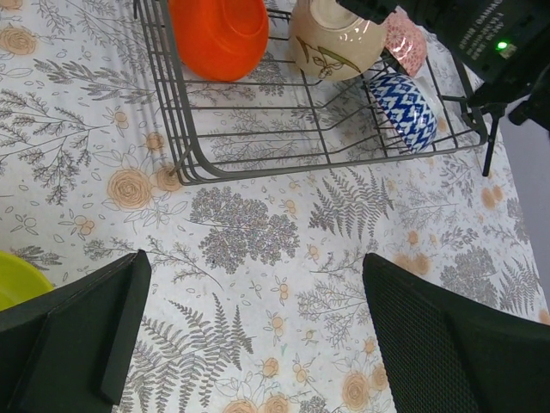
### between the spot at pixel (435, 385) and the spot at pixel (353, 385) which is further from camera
the spot at pixel (353, 385)

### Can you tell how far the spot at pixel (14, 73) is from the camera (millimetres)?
306 mm

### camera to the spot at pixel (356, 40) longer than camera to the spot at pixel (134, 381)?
yep

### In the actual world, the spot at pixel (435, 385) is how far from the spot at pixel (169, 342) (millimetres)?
278 mm

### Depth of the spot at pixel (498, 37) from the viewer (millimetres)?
202 mm

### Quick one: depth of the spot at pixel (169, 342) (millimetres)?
321 mm

